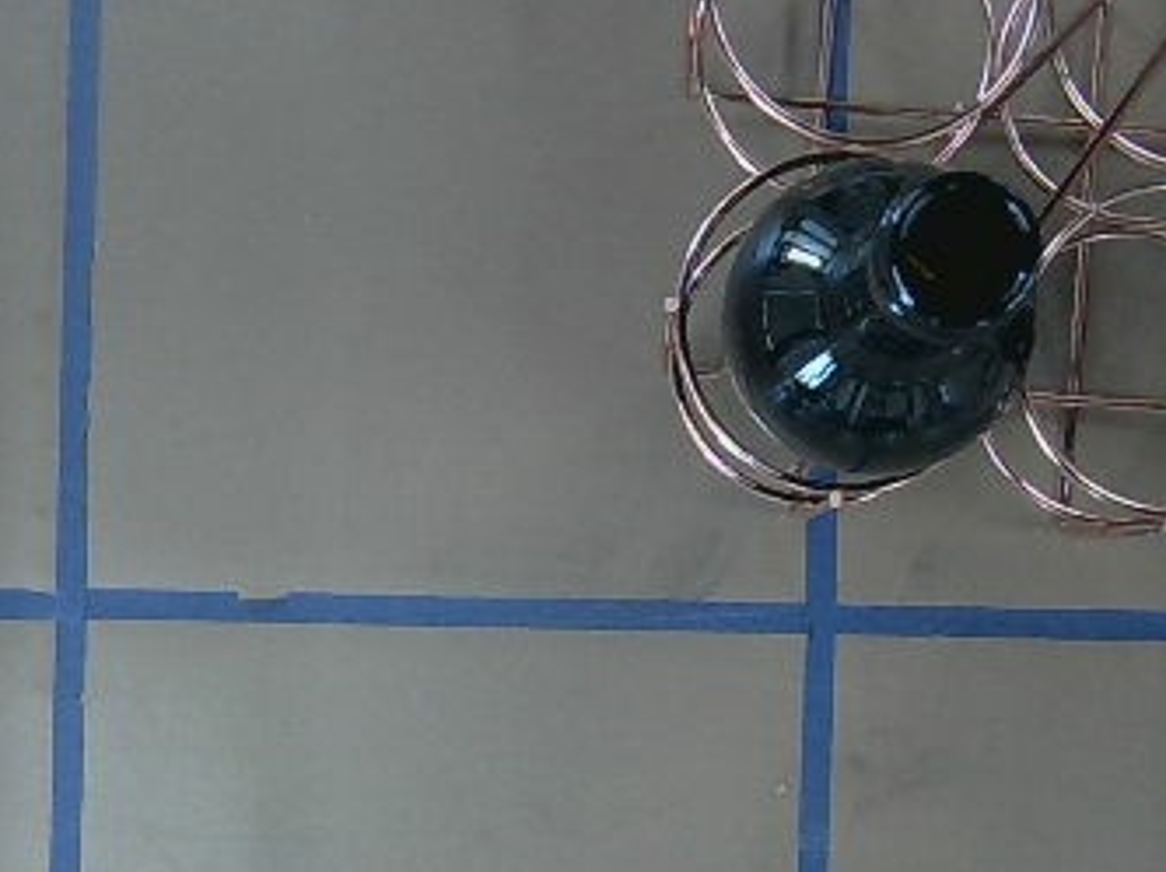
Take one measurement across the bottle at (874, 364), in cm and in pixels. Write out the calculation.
Actual size ≈ 6.9 cm
Edges: (865, 475), (891, 161)
Size in pixels = √((891 − 865)² + (475 − 161)²) = 315 px
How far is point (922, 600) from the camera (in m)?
0.527
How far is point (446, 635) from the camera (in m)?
0.529
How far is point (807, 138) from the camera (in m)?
0.497
